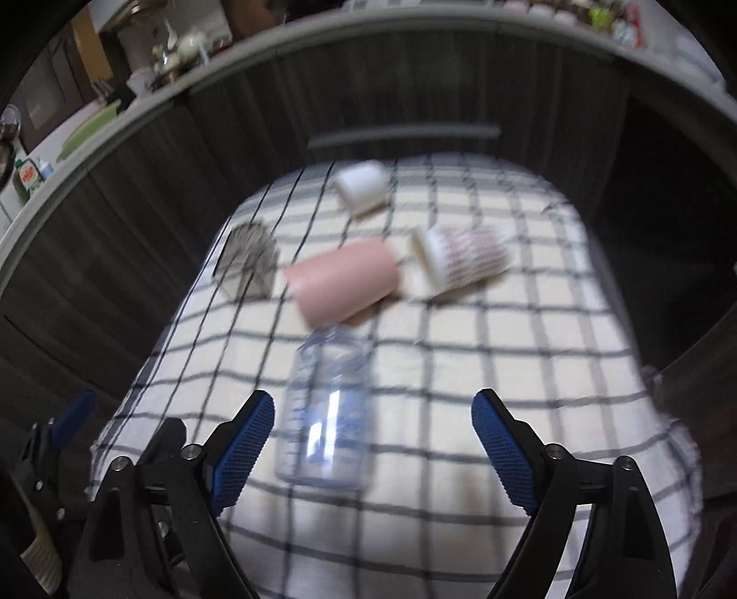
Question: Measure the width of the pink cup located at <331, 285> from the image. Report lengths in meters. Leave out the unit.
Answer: 0.062

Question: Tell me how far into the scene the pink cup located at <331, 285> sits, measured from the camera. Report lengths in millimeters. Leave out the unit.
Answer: 246

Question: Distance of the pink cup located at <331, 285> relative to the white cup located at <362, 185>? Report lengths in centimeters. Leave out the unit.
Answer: 17.2

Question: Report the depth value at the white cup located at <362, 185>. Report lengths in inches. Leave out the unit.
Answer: 13.4

